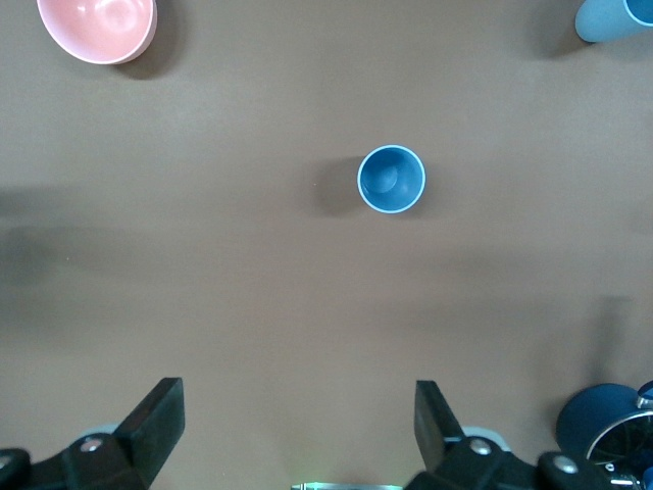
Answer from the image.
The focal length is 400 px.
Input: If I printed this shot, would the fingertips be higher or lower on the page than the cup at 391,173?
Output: lower
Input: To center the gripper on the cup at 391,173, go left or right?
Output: right
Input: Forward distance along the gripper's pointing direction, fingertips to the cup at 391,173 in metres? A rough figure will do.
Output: 0.40
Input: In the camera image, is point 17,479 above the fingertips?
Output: no
